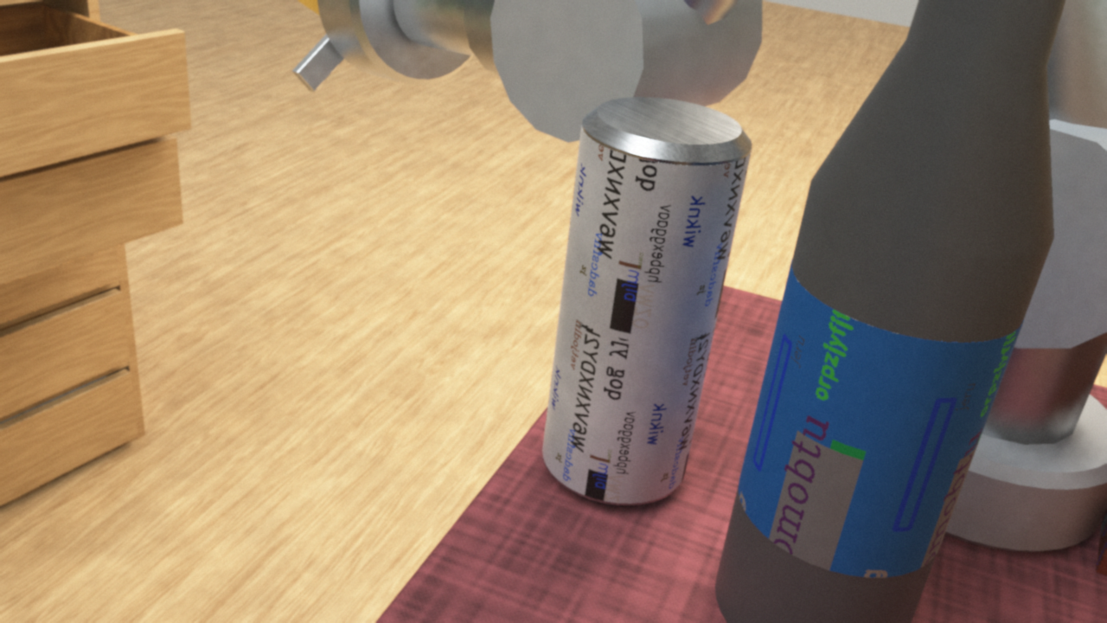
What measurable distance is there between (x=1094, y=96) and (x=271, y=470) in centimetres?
115.8

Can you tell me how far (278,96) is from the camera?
2.636 m

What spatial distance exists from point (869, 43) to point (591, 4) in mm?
3938

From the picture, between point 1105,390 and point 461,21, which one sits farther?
point 1105,390

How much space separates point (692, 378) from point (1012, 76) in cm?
14.4

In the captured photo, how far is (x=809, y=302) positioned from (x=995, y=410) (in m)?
0.133

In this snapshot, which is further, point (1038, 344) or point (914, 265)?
point (1038, 344)

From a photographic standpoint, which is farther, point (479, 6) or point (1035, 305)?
point (479, 6)

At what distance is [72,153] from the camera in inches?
36.46

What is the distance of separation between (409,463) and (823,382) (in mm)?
1131

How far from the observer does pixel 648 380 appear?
326mm

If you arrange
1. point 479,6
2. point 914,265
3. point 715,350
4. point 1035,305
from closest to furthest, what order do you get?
point 914,265, point 1035,305, point 479,6, point 715,350

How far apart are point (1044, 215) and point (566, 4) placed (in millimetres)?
180

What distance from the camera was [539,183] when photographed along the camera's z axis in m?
2.286

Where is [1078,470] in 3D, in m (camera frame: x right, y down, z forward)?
(0.178, 0.054, 0.343)

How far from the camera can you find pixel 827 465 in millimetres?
266

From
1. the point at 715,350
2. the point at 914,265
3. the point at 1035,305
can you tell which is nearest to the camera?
the point at 914,265

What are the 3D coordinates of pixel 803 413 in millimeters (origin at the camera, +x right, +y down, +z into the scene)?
(66, 27, 266)

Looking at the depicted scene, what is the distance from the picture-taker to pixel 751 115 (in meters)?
2.931

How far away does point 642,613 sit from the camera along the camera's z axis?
1.022 ft

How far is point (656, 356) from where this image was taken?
1.056 feet

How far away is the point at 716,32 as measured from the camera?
367mm

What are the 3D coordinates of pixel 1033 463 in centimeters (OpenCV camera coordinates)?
(16.3, 5.2, 34.4)
